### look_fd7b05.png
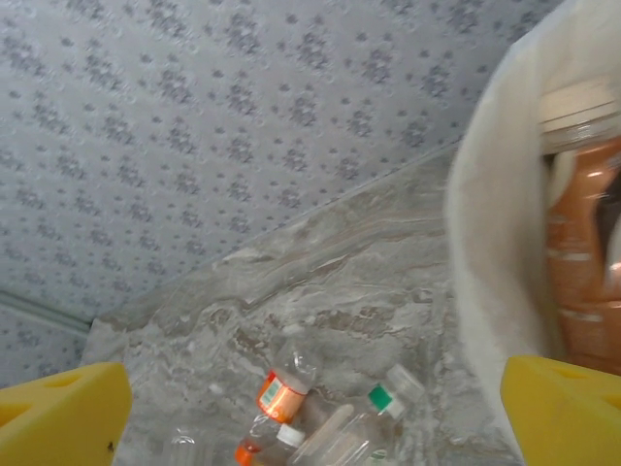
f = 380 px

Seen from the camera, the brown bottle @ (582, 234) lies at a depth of 18.2 cm.
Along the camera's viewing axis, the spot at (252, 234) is 73.0 cm out.
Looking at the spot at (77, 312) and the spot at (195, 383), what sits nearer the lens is the spot at (195, 383).
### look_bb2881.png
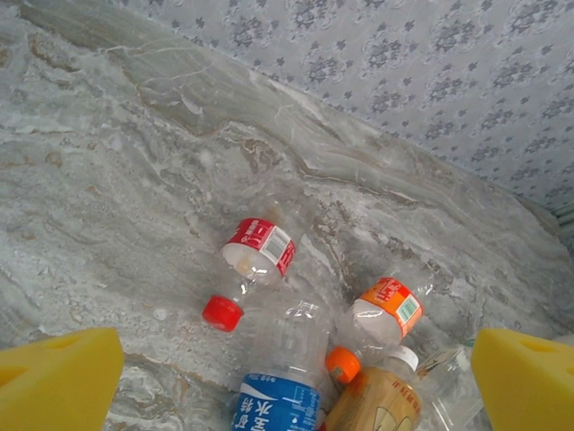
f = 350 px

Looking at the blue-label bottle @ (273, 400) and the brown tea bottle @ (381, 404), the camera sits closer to the blue-label bottle.
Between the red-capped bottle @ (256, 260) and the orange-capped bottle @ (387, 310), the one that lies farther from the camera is the orange-capped bottle.
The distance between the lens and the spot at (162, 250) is 32.4 cm.
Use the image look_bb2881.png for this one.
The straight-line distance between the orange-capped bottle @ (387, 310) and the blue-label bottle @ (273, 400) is 14.9 cm.
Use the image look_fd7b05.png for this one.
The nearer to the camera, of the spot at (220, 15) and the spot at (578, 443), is the spot at (578, 443).
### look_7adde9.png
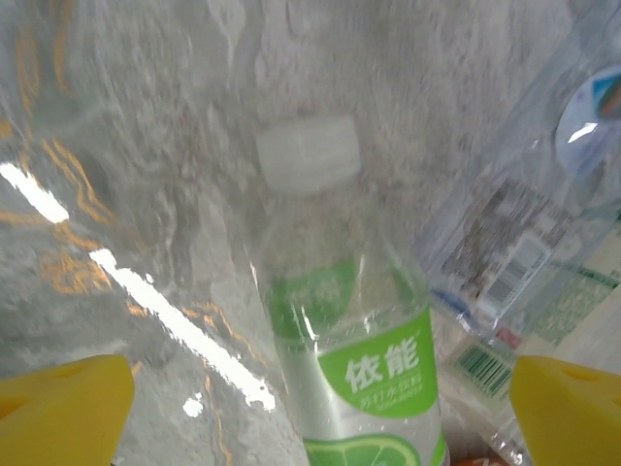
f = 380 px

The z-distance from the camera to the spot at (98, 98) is 12.9 cm.
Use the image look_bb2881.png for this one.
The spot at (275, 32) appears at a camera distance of 45.5 cm.
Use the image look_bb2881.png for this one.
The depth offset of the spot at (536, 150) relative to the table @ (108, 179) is 29.1 cm.
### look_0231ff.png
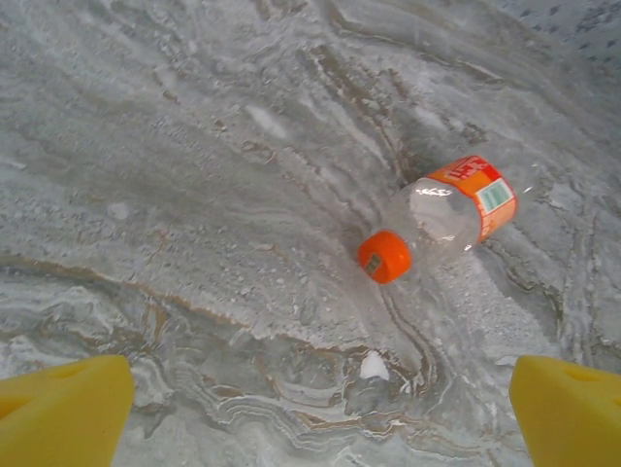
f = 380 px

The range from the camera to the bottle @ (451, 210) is 25.0 cm.
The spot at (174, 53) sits 25.1 cm from the camera.
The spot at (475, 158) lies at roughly 27.1 cm from the camera.
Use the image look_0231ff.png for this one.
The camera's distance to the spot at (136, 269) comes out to 20.3 cm.
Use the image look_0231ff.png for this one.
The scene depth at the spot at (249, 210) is 24.0 cm.
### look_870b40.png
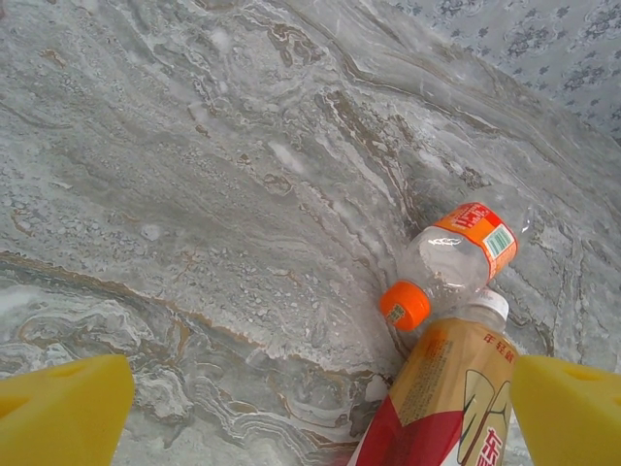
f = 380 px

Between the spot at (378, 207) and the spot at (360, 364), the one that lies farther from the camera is the spot at (378, 207).
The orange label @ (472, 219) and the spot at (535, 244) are 16.3 cm apart.
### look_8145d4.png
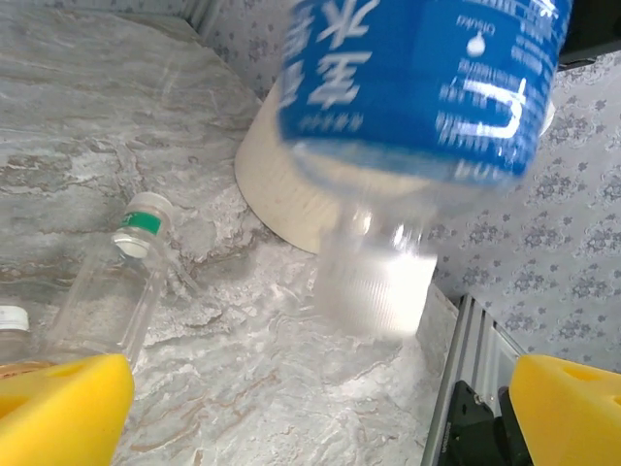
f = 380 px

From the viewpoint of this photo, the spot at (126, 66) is 50.1 cm away.
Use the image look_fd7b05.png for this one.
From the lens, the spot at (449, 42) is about 47.2 cm away.
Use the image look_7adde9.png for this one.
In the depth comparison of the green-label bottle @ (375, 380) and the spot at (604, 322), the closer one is the green-label bottle @ (375, 380).
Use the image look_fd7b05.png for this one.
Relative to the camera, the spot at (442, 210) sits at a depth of 51.9 cm.
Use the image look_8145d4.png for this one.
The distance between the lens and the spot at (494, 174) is 9.8 cm.
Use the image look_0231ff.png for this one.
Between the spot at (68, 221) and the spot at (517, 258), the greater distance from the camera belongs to the spot at (517, 258).
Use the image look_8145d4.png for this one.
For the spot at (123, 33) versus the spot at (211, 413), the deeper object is the spot at (123, 33).
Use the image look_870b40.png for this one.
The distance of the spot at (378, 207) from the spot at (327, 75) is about 13.1 cm.
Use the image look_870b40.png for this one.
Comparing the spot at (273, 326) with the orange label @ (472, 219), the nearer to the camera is the spot at (273, 326).
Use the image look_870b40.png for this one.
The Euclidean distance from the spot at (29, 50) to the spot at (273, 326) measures 22.5 cm.
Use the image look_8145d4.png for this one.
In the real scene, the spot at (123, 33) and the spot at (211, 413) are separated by 52.3 cm, point to point.
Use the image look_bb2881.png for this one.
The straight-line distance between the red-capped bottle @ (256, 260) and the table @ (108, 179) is 16.1 cm.
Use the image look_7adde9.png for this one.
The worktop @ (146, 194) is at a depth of 14.2 cm.
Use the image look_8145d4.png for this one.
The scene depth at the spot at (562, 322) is 65.3 cm.
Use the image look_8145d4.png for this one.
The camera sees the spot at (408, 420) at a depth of 44.0 cm.
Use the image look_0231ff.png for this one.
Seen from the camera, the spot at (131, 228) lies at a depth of 20.8 cm.
